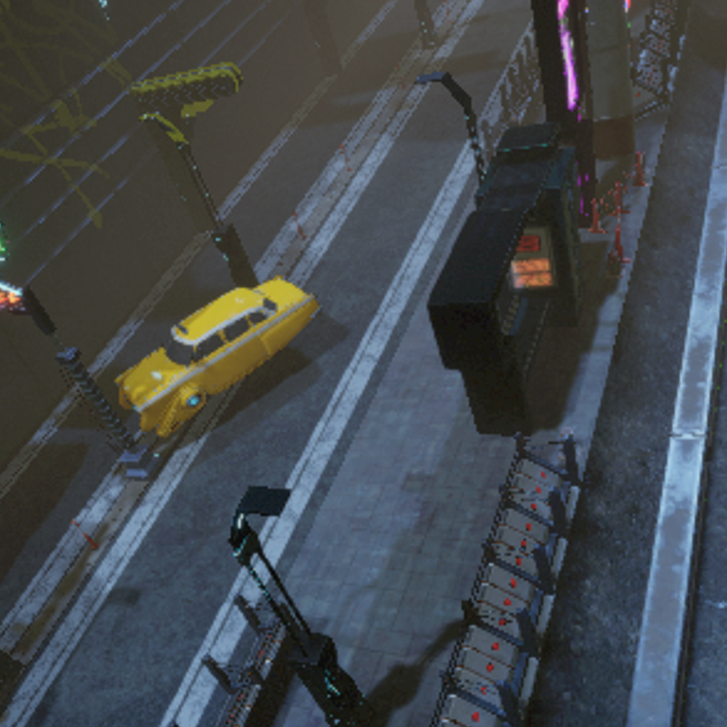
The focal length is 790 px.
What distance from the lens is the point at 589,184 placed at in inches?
816

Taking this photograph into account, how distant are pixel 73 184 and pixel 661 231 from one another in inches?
628

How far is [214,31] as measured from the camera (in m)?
29.2

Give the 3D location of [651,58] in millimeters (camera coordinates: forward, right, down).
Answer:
(26311, 8771, -9095)

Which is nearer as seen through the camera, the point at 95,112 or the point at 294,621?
the point at 294,621

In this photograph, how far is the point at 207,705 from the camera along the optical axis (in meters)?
13.0

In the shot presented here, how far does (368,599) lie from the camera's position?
544 inches

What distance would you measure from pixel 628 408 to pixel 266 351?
27.2 ft

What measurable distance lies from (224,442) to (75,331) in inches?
288

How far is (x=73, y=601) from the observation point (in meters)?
15.9

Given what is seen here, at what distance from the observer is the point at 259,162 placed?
31.3m

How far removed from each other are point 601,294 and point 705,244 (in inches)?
121

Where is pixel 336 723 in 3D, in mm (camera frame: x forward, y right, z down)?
(11087, -413, 5347)

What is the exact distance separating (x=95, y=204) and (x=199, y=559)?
12.6m

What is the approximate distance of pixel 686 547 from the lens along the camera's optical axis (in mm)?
13290

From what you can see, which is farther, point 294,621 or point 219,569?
point 219,569

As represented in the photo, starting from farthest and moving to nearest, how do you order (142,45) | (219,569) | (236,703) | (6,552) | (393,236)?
(142,45) → (393,236) → (6,552) → (219,569) → (236,703)

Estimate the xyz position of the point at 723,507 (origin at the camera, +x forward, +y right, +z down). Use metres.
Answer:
(14.58, 6.58, 2.73)

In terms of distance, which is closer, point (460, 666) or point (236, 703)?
point (460, 666)

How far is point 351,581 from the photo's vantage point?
46.7 feet

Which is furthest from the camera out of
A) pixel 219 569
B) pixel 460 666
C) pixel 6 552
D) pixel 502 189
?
pixel 6 552

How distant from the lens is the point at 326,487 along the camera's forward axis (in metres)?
16.4

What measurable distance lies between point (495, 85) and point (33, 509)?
21480mm
